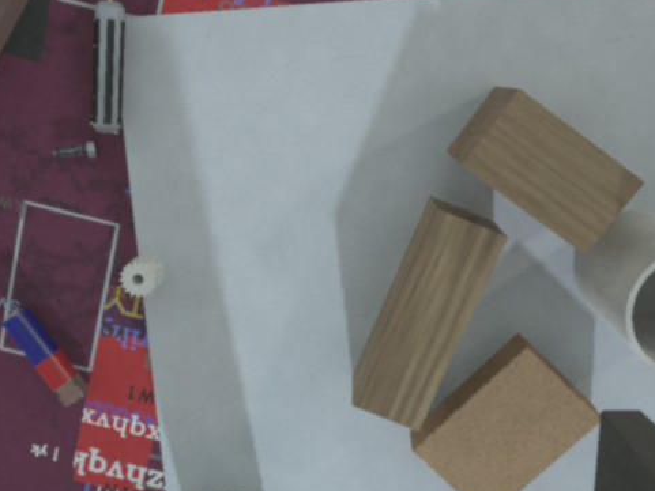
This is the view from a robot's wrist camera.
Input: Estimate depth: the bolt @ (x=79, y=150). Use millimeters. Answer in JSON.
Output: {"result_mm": 460}
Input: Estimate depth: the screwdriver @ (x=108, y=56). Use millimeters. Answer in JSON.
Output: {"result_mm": 439}
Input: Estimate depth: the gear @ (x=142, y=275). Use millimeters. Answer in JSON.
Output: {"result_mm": 462}
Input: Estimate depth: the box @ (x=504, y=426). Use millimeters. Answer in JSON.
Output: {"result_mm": 468}
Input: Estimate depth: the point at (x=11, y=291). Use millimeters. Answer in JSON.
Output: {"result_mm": 490}
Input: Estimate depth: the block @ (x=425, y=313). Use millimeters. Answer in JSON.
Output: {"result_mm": 433}
